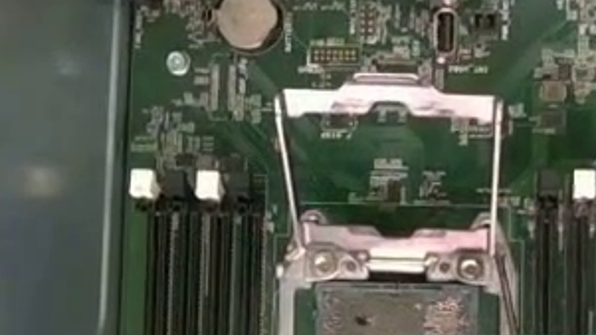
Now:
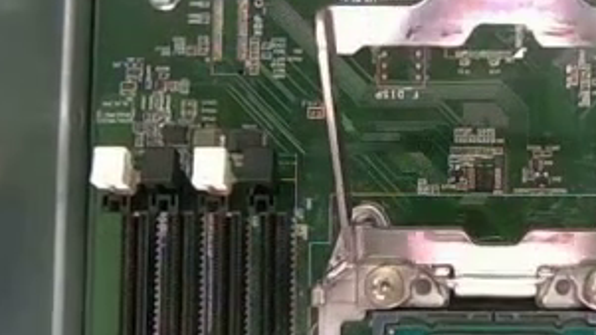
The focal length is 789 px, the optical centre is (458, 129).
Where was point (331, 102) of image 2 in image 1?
[285, 147]
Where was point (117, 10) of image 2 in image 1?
[146, 74]
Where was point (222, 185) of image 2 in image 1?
[216, 196]
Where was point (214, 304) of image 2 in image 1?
[209, 275]
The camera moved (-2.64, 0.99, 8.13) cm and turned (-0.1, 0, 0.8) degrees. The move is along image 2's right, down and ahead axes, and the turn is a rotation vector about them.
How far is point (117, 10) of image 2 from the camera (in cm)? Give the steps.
In image 1: (146, 74)
Lens distortion: small
Without the rotation = (146, 74) rotated by (0.1, 0, -0.8) degrees = (145, 77)
Shift in y = 77 - 10 = 67 px
Pixels from centre = 77 - 129 = -52 px
Depth = (focal length * move down - pixels from centre * move ahead) / shift = (789 * 0.99 - (-52) * 8.13) / 67 = (781.11 - (-422.76)) / 67 = 1203.87 / 67 = 18.0 cm
